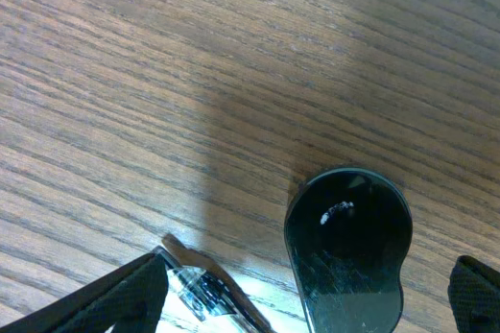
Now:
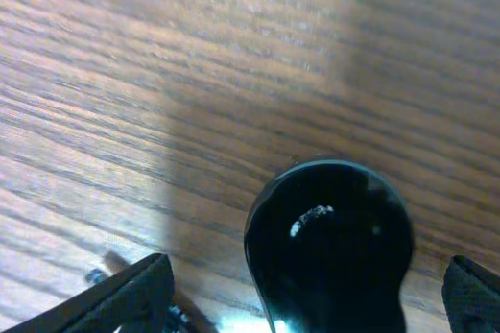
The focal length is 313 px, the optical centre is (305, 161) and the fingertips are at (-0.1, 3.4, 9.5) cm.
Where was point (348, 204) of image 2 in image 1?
[364, 202]
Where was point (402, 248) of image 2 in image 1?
[403, 238]
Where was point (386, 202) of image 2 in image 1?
[393, 202]
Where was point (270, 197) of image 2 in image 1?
[303, 195]
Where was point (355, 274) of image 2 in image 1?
[367, 256]
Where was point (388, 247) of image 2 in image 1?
[392, 237]
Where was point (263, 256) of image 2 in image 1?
[297, 239]
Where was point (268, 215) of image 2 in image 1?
[302, 208]
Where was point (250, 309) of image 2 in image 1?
[279, 284]
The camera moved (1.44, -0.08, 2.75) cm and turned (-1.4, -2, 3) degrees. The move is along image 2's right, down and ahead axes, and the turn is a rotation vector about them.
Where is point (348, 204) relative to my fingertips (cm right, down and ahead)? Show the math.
In image 1: (364, 202)
Lens distortion: small
Without the rotation = (364, 202) rotated by (1.4, 2, -3) degrees = (377, 191)
Parallax in x = 377 - 348 = 29 px
Pixels from centre = 377 - 305 = 72 px
Depth = (focal length * move right - pixels from centre * move ahead) / parallax = (313 * 1.44 - 72 * 2.75) / 29 = (450.72 - 198) / 29 = 252.72 / 29 = 8.7 cm
Right of the camera = (x - centre x) * depth / focal length = (348 - 305) * 8.7 / 313 = 1.2 cm
Down from the camera = (y - centre y) * depth / focal length = (204 - 161) * 8.7 / 313 = 1.2 cm
From the fingertips = (right, down, depth) - fingertips = (1.2, 1.2, 8.7) - (-0.1, 3.4, 9.5) = (1.3, -2.2, -0.8) cm
Between the fingers? no
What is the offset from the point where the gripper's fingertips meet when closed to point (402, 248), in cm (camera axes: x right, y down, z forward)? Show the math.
In image 1: (403, 238)
Lens distortion: small
Without the rotation = (403, 238) rotated by (1.4, 2, -3) degrees = (418, 225)
Parallax in y = 225 - 248 = -23 px
Pixels from centre = 225 - 161 = 64 px
Depth = (focal length * move down - pixels from centre * move ahead) / parallax = (313 * (-0.08) - 64 * 2.75) / (-23) = (-25.04 - 176) / (-23) = -201.04 / (-23) = 8.7 cm
Right of the camera = (x - centre x) * depth / focal length = (402 - 305) * 8.7 / 313 = 2.7 cm
Down from the camera = (y - centre y) * depth / focal length = (248 - 161) * 8.7 / 313 = 2.4 cm
From the fingertips = (right, down, depth) - fingertips = (2.7, 2.4, 8.7) - (-0.1, 3.4, 9.5) = (2.8, -1.0, -0.8) cm
Between the fingers? maybe
